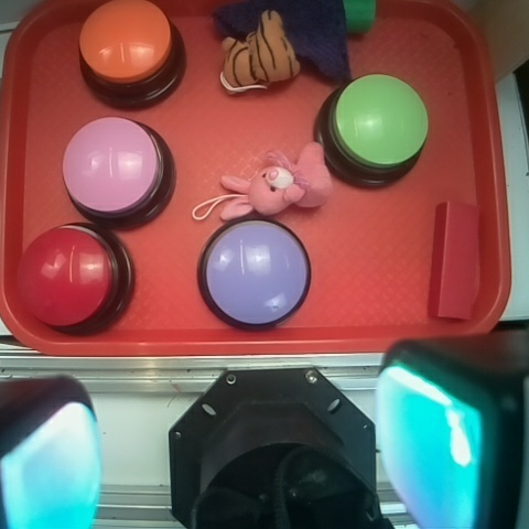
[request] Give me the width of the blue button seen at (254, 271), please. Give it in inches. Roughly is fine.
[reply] 3
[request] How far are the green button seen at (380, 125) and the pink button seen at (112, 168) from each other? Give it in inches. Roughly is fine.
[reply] 8
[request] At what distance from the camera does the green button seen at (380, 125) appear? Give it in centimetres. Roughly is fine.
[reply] 26
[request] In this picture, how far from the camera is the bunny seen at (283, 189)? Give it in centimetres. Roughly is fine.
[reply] 26
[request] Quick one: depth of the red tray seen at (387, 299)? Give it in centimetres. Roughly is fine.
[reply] 29
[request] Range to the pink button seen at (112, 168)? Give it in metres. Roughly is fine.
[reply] 0.26
